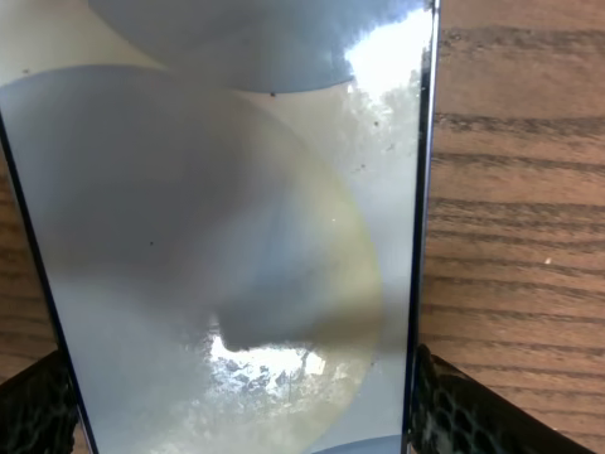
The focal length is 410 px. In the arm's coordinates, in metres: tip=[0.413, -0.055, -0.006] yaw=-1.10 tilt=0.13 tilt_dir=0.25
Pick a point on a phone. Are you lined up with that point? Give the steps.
Phone: pixel (214, 121)
Where the gripper would land: (246, 372)
Error right in the image ≈ -0.005 m
Error up in the image ≈ 0.058 m
Image right, in the arm's axes = (cos(yaw), sin(yaw)) = (cos(-1.10), sin(-1.10)) = (0.454, -0.891)
Image up, in the arm's axes = (-sin(yaw), cos(yaw)) = (0.891, 0.454)
Move = error right * image right + error up * image up = -0.005 * (0.454, -0.891) + 0.058 * (0.891, 0.454) = (0.049, 0.031) m
Goal = tip + move = (0.413, -0.055) + (0.049, 0.031) = (0.462, -0.024) m
Length of the move = sqrt(0.049^2 + 0.031^2) = 0.058 m
Lined up (within 0.02 m)? 0.058 >= 0.02, so no
